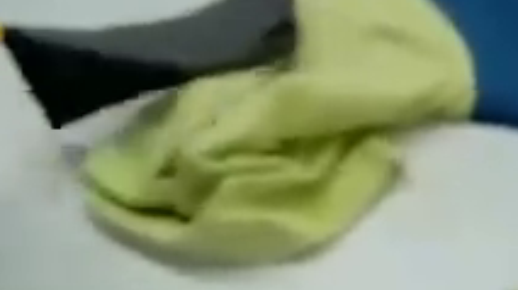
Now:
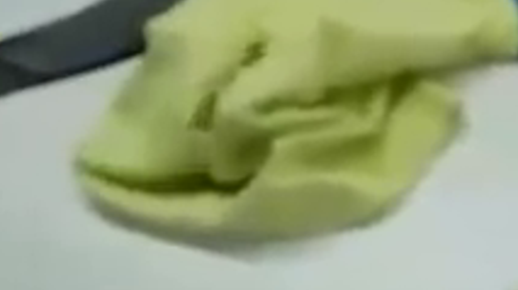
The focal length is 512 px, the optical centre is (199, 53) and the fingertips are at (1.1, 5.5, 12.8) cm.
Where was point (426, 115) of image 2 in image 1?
[368, 169]
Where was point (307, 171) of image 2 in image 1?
[251, 209]
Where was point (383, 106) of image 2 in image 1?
[331, 157]
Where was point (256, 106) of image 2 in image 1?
[213, 151]
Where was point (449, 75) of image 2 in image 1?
[399, 132]
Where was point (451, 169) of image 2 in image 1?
[389, 217]
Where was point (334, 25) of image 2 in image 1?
[296, 80]
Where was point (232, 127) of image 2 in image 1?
[191, 169]
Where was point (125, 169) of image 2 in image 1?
[107, 195]
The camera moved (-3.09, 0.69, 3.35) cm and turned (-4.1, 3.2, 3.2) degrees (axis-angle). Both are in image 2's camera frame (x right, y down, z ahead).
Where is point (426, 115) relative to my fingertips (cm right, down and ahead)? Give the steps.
In image 1: (368, 169)
Lens distortion: too large to triangulate
Depth: about 22.8 cm
Right of the camera: about 10.9 cm
Down from the camera: about 3.0 cm
Offset = (right, down, depth) - fingertips = (10.9, 3.0, 22.8) - (1.1, 5.5, 12.8) = (9.8, -2.5, 10.0) cm
Between the fingers? no
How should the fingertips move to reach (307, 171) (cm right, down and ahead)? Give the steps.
In image 1: (251, 209)
Lens distortion: small
Without the rotation = (251, 209) rotated by (4.1, -3.2, -3.2) degrees = (229, 167)
Shift in x = 229 - 307 = -78 px
Pixels from centre = 229 - 199 = 30 px
Depth = (focal length * move right - pixels from centre * move ahead) / shift = (512 * (-3.09) - 30 * 3.35) / (-78) = (-1582.08 - 100.5) / (-78) = -1682.58 / (-78) = 21.6 cm
Right of the camera: about 4.7 cm
Down from the camera: about 5.1 cm
Offset = (right, down, depth) - fingertips = (4.7, 5.1, 21.6) - (1.1, 5.5, 12.8) = (3.6, -0.4, 8.8) cm
Between the fingers? no
